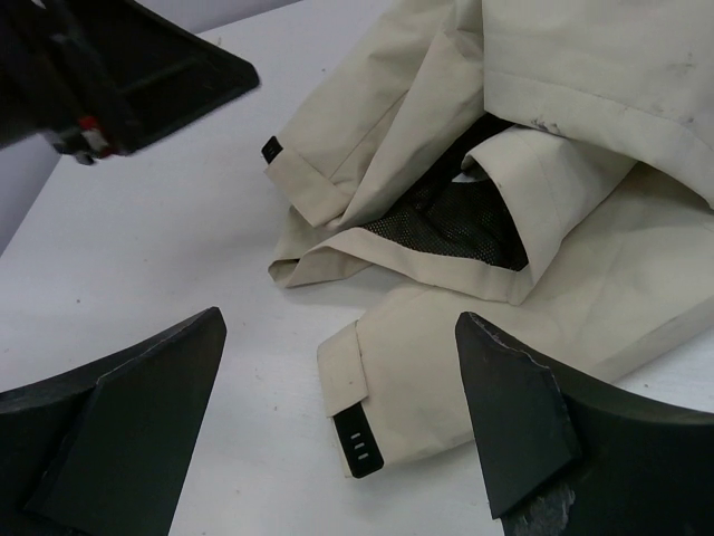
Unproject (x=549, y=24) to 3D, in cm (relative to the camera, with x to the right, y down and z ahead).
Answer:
(10.2, -13.3, 23.0)

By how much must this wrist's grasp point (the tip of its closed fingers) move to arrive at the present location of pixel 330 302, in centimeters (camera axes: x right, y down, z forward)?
(-1.6, 0.6, 21.8)

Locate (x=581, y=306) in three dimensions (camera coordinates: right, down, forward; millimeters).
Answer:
(136, 19, 263)

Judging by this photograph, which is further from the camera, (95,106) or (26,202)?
(26,202)

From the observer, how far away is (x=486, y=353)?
11.9cm

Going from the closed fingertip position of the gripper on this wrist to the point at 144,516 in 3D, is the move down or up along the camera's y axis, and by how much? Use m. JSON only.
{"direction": "down", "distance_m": 0.037}

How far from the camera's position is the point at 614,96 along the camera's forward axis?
217 mm

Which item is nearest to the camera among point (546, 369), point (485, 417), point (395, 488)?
point (546, 369)

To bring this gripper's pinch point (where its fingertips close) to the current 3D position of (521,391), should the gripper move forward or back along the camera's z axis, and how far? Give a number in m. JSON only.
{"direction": "back", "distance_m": 0.054}

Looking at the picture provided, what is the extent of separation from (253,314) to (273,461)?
0.430 feet

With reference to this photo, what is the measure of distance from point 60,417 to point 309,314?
0.303 meters

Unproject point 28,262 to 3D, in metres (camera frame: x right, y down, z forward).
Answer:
(-0.473, -0.017, 0.621)

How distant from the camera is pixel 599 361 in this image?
9.68 inches

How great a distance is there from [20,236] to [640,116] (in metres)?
0.805

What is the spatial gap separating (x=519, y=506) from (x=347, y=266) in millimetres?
279

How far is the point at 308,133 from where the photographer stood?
36.5cm

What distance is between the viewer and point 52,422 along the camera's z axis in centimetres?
6.6

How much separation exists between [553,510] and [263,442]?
0.288 m

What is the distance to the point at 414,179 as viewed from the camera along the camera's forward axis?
337 millimetres

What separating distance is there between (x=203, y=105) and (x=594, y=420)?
0.214 meters

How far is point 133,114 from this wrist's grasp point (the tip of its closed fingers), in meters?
0.131

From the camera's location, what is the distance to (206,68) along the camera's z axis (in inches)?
8.45

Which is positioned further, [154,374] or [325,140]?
[325,140]

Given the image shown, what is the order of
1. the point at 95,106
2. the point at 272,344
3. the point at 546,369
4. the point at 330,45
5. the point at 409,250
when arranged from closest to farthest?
the point at 546,369, the point at 95,106, the point at 409,250, the point at 272,344, the point at 330,45

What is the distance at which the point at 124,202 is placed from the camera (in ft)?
1.918

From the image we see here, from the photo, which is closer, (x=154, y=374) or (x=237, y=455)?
(x=154, y=374)

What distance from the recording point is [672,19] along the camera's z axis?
0.210 meters
